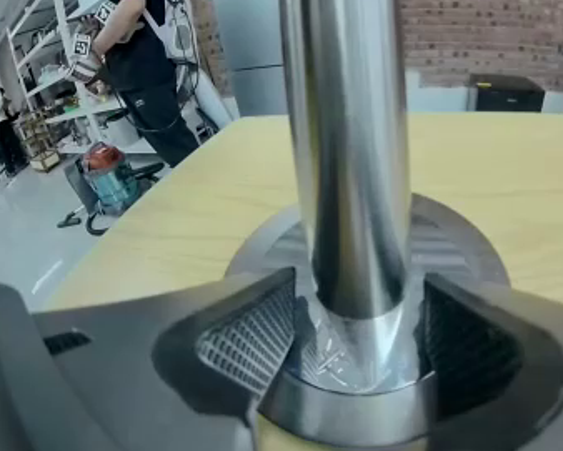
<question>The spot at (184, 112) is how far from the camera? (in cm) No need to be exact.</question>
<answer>117cm</answer>
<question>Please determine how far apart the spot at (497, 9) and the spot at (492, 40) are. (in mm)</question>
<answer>231mm</answer>
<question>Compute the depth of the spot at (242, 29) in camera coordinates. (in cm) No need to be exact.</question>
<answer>113cm</answer>
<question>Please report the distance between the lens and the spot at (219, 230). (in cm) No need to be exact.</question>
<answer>23cm</answer>
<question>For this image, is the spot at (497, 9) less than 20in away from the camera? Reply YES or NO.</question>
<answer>NO</answer>
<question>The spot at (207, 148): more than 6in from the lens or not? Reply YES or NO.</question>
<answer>YES</answer>
